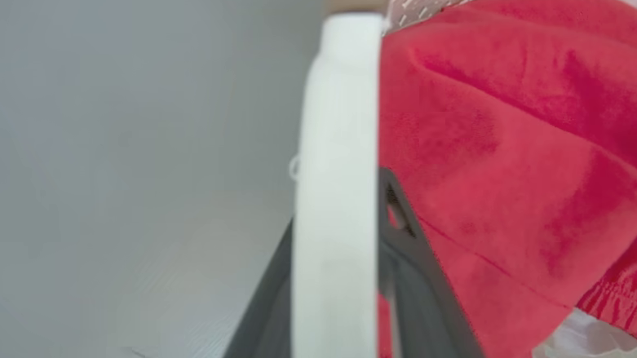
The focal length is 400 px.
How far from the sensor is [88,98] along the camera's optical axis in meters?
0.195

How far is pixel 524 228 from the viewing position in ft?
0.390

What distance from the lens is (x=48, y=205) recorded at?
203 mm

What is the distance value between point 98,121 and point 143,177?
0.034m

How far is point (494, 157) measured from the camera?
0.375 feet

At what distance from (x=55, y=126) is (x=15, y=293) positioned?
0.297ft

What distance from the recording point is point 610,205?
0.389ft

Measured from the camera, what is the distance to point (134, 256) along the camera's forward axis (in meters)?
0.211

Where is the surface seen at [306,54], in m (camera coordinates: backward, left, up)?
(-0.199, 0.006, 0.064)

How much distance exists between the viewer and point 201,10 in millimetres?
191

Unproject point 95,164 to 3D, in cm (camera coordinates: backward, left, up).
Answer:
(-20.1, 11.1, 0.8)

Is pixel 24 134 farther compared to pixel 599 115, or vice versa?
pixel 24 134

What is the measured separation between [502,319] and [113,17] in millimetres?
207

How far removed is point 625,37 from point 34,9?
24.8 cm

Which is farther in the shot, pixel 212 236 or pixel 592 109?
pixel 212 236

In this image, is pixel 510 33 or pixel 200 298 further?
pixel 200 298

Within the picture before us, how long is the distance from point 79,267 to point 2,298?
43 mm

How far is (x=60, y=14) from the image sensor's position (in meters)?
0.186

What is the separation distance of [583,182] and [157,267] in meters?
0.197

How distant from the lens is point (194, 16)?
0.192m

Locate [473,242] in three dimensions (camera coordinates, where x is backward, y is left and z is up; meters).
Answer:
(-0.117, -0.046, -0.019)
